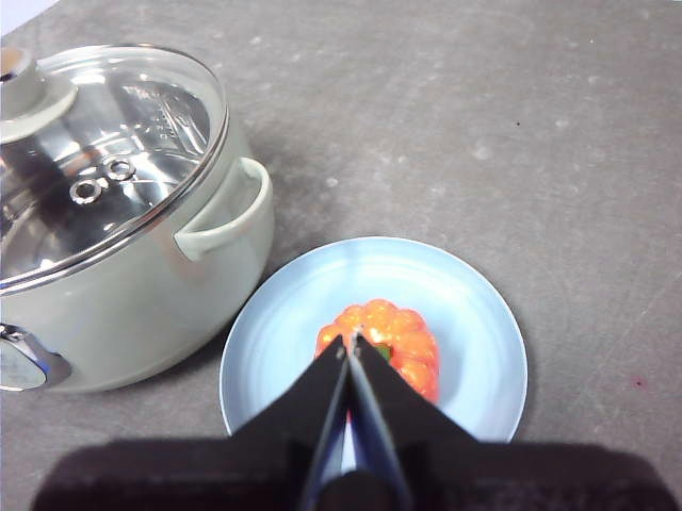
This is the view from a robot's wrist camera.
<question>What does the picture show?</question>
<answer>A gripper is over a plate holding a small ribbed pumpkin-like object, beside a pot with a glass lid on a grey surface.</answer>
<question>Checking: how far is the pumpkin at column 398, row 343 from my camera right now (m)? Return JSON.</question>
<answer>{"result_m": 0.285}</answer>
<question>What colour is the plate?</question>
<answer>The plate is light blue.</answer>
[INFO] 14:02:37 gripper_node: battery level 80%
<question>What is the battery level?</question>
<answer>The battery level is 80%.</answer>
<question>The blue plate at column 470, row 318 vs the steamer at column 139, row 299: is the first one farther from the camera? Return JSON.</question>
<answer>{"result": true}</answer>
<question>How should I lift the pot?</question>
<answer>Hold it by both side handles and keep it level so the glass lid doesn't slide off.</answer>
